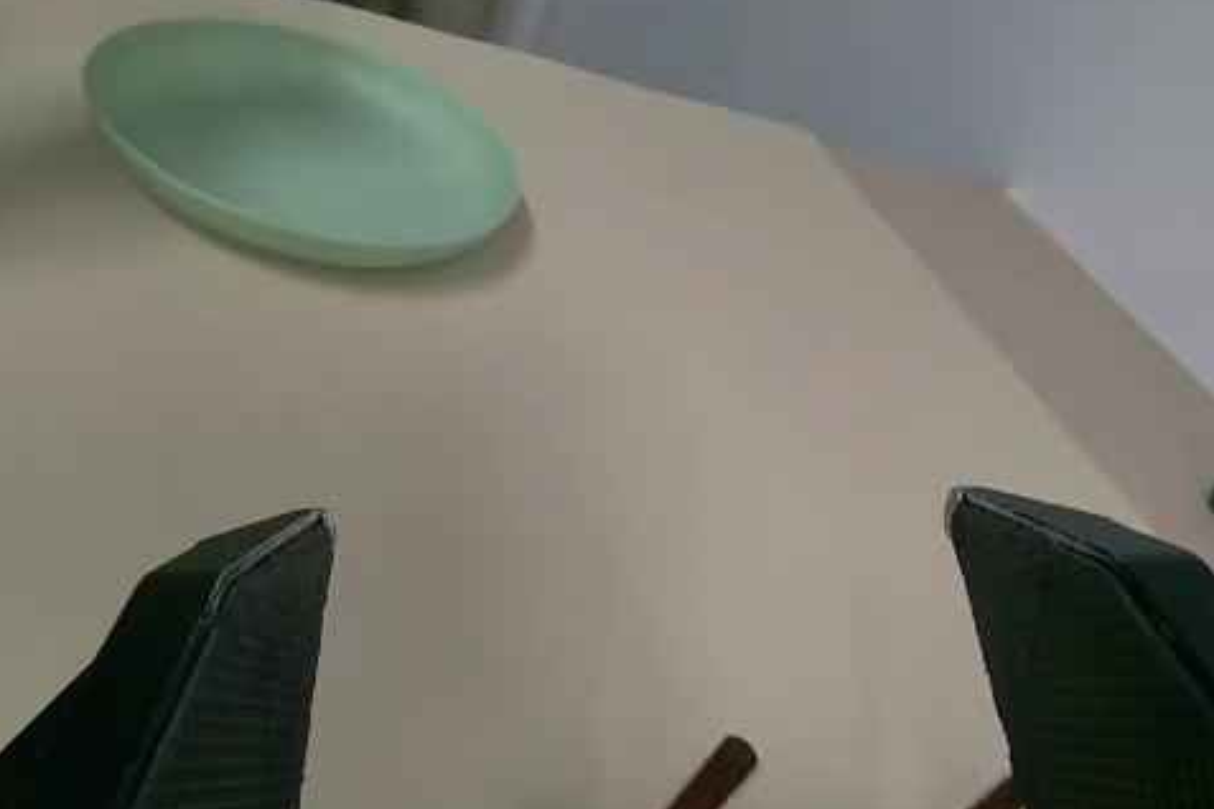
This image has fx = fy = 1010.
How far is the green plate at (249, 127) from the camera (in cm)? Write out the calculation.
Physical span ~ 18.8 cm
Edges: (85, 73), (508, 214)
Span in the image = sqrt((508 - 85)**2 + (214 - 73)**2) = 446 px
Depth = focal length * physical span / span in the image = 1010 * 18.8 / 446 = 42.6 cm
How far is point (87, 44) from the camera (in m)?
0.468
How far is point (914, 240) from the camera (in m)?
0.668
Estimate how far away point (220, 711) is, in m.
0.071
